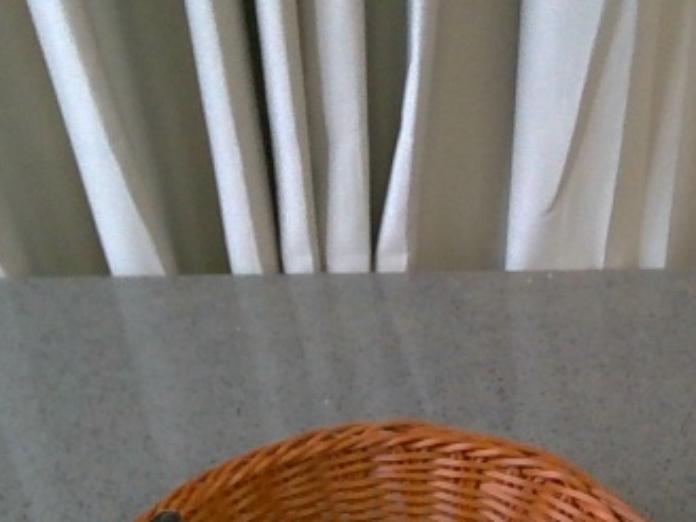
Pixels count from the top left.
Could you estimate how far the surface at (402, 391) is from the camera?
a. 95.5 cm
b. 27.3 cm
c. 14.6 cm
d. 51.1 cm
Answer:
d.
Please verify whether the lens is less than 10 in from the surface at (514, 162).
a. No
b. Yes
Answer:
a.
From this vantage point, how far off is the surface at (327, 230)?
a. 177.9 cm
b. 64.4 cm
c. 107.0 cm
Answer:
b.
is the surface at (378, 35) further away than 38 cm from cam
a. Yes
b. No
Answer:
a.
